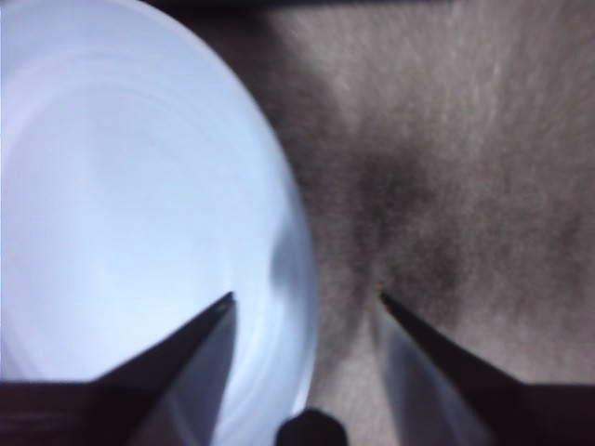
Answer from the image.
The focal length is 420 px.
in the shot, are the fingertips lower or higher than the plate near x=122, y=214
Lower.
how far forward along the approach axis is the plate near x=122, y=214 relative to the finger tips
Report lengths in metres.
0.054 m.
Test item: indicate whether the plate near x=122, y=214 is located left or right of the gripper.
Left.
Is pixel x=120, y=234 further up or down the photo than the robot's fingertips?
Up.
